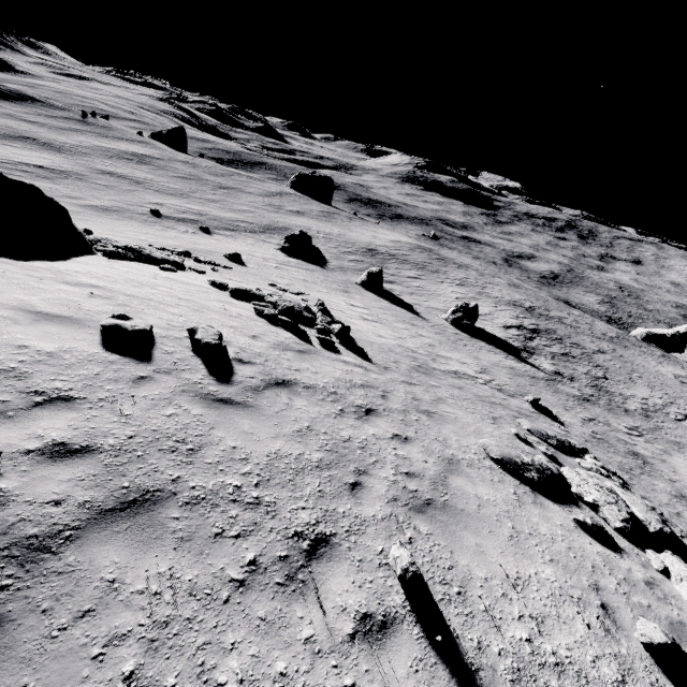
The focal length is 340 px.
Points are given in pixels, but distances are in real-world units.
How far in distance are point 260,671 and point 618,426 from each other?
23.2m

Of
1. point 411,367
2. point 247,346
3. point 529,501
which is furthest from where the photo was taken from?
point 411,367

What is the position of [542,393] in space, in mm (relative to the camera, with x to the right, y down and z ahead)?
(11539, 2893, 19906)

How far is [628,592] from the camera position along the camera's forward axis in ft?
18.9

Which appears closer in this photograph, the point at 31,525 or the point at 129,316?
the point at 31,525

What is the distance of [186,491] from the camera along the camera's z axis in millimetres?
4309

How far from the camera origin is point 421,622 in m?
3.97

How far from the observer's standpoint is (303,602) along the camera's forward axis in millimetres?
3680

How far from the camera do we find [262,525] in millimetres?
4309

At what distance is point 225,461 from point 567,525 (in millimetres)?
6879

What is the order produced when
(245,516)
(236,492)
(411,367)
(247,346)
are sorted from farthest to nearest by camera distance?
(411,367) > (247,346) > (236,492) > (245,516)

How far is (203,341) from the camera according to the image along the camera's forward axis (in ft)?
24.8

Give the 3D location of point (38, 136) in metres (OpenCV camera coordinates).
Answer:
(-54.09, -36.60, 60.84)

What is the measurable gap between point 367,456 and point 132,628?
4.24m

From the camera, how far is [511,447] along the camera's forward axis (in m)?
10.0

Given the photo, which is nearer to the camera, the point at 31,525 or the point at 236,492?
the point at 31,525

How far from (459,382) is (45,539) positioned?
14153 millimetres

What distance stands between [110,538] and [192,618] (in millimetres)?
1173

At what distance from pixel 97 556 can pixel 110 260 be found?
13586 millimetres

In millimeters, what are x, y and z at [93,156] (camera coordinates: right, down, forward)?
(-43344, -32531, 59656)

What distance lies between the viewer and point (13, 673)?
8.04 feet

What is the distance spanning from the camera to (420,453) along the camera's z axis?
738 cm

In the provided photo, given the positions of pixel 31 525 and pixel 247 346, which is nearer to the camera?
pixel 31 525
